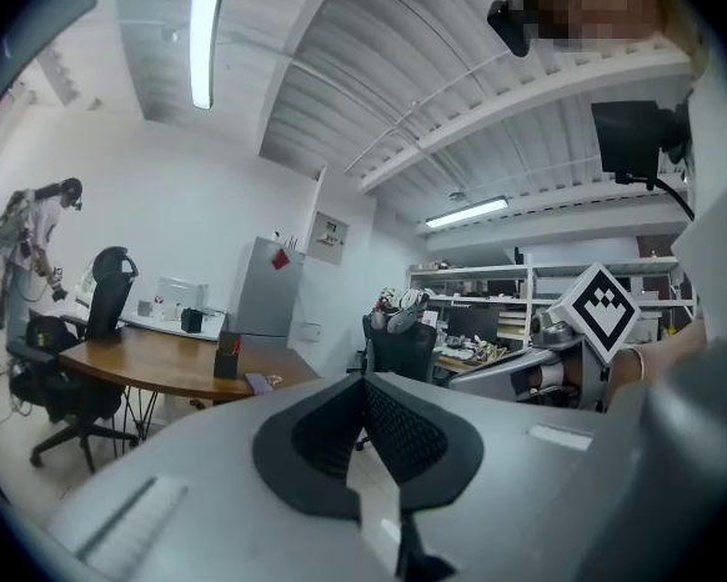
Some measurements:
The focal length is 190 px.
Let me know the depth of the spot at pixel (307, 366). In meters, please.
0.915
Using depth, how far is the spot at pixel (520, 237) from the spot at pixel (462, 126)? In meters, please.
2.205
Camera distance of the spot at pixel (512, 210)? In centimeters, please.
230.6
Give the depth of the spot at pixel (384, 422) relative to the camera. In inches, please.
3.4
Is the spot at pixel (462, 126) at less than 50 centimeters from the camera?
No.
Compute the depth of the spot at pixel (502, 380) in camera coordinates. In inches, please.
4.7
